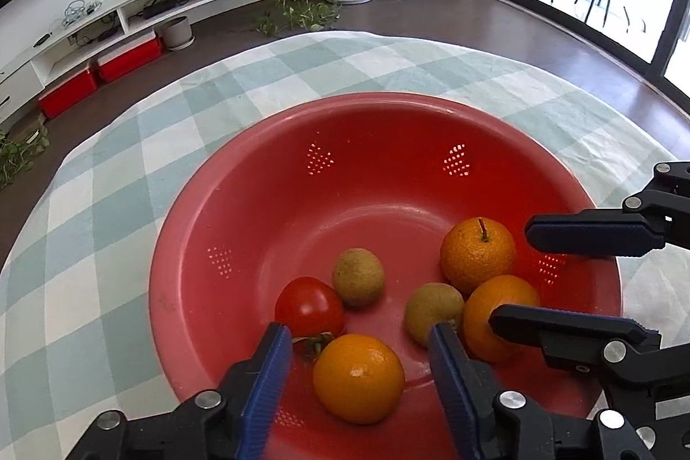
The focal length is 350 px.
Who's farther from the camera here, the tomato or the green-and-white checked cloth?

The green-and-white checked cloth is further away.

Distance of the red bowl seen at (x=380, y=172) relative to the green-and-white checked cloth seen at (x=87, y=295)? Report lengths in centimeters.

About 20.6 centimetres.

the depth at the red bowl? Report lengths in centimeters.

20.2 centimetres or so.

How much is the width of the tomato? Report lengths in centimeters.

2.9 centimetres

